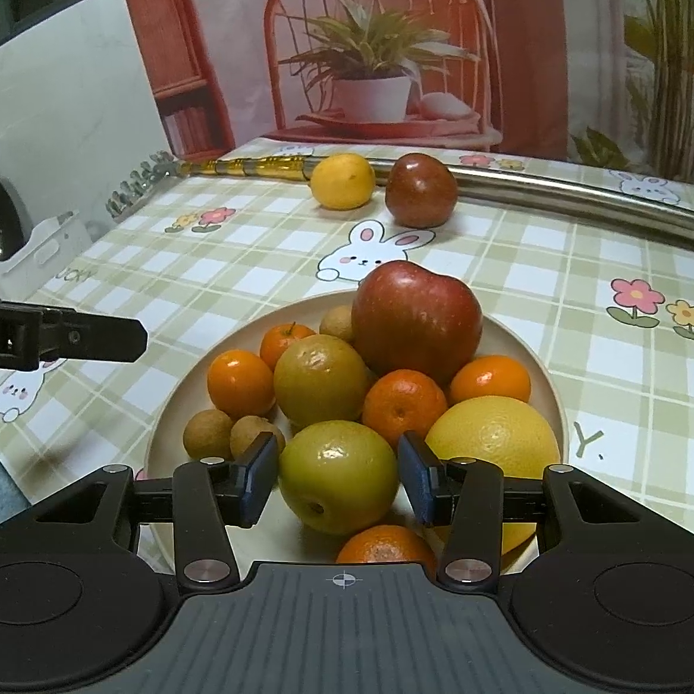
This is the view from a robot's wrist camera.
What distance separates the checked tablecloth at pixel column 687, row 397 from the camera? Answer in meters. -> It's about 0.193 meters away.
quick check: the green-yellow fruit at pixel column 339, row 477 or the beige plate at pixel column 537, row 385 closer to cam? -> The nearer one is the green-yellow fruit.
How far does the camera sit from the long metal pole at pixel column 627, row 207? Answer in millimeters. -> Estimated at 309 millimeters.
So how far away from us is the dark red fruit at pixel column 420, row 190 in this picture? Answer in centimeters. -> I'd say 33.4 centimeters.
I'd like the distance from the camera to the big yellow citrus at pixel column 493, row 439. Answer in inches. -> About 5.6 inches.
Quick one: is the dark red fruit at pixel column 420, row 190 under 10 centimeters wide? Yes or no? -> Yes.
